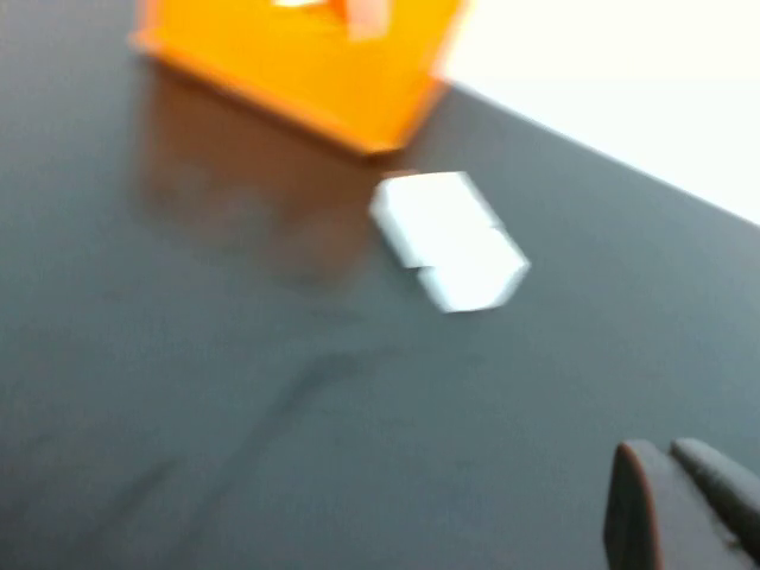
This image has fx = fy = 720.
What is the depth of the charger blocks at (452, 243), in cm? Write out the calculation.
True span ≈ 9.9 cm
Opposite edges: (402, 176), (498, 306)
Span in the image = √((498 - 402)² + (306 - 176)²) = 162 px
Depth = focal length · true span / span in the image = 720 · 9.9 / 162 = 44.0 cm
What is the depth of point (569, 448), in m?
0.374
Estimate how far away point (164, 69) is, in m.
0.502
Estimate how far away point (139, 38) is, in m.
0.520
